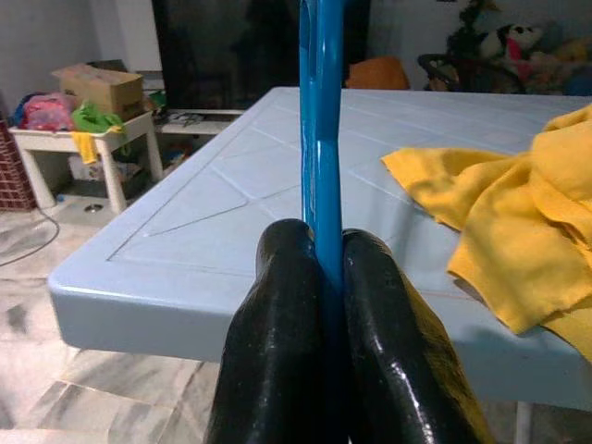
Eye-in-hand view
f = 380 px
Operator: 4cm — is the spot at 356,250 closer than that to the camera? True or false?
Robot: False
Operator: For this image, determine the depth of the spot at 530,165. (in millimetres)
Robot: 290mm
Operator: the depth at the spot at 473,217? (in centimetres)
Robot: 27cm
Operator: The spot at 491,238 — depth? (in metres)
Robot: 0.25m
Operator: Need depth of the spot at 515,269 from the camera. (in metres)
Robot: 0.22m
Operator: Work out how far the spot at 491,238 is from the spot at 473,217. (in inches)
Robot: 1in
